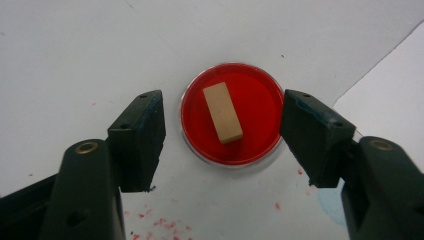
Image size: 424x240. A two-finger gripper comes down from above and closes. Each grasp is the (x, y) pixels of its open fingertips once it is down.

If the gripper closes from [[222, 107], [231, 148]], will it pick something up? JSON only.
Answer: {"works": false, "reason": "finger_hits_object"}

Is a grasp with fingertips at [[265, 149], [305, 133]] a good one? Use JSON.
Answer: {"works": false, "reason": "misses"}

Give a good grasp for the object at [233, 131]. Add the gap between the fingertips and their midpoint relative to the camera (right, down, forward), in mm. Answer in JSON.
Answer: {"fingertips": [[197, 126], [248, 109]], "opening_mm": 38, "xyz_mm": [8, -2, 151]}

